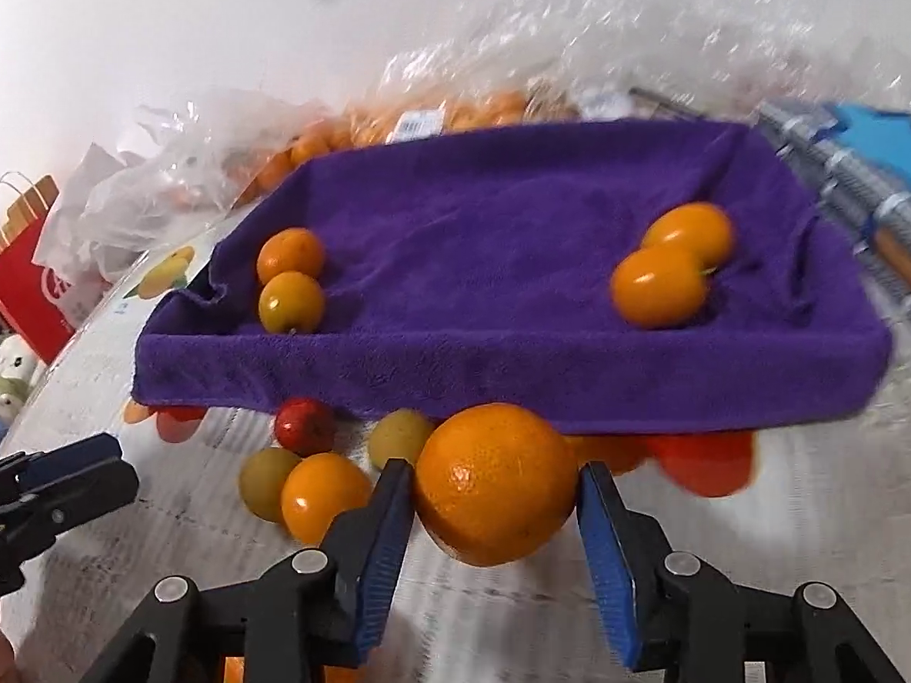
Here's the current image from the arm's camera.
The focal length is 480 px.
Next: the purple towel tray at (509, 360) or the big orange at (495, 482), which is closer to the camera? big orange
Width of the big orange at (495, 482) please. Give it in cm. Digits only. 3.6
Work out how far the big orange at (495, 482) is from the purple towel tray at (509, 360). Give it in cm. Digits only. 5.8
